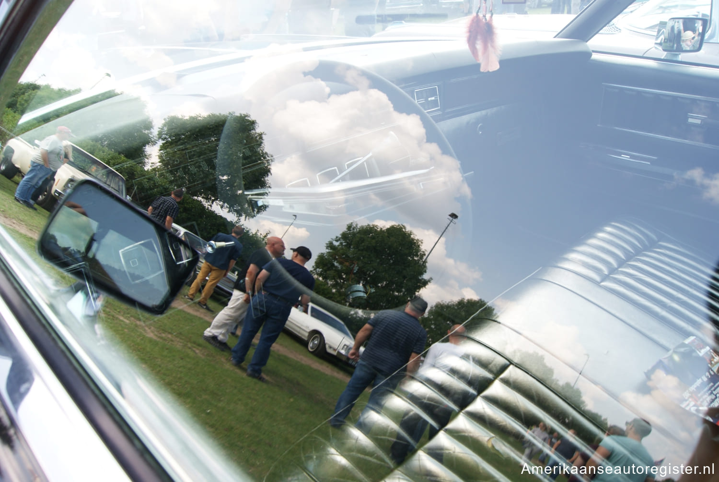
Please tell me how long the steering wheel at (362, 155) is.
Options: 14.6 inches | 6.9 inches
14.6 inches
